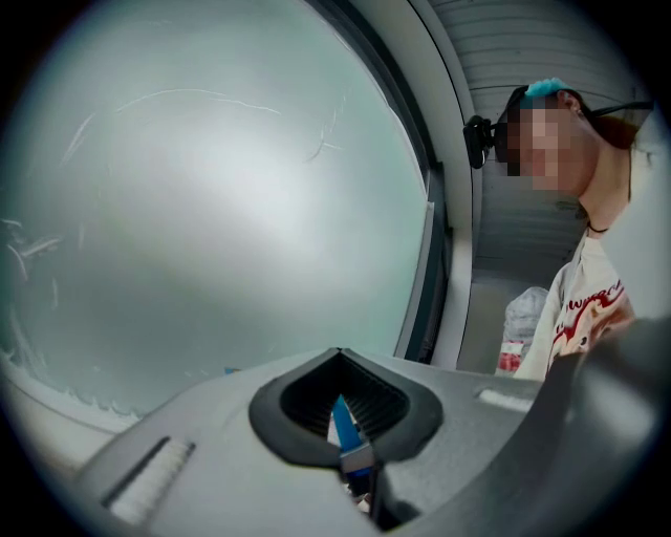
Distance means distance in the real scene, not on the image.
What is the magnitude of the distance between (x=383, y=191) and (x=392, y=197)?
0.263ft

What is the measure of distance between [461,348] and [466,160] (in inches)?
68.50

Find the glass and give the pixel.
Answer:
(189, 210)

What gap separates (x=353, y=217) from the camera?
0.396 m

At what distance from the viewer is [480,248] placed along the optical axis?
82.67 inches

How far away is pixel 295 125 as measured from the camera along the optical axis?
0.791 ft

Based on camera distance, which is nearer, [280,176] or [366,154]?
[280,176]

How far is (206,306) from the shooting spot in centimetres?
17.8

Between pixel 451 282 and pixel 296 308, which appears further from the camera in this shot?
pixel 451 282

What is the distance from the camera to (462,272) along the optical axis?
1493mm

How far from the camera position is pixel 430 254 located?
879 millimetres

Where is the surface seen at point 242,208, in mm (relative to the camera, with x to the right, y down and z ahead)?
(-140, -92, 205)

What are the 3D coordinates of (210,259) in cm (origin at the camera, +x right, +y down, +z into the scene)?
(-17.2, -1.4, 18.0)

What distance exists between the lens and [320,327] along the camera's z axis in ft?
1.127

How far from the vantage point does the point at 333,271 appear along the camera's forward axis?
1.178ft

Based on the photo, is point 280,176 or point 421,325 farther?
point 421,325

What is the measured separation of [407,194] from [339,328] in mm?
689
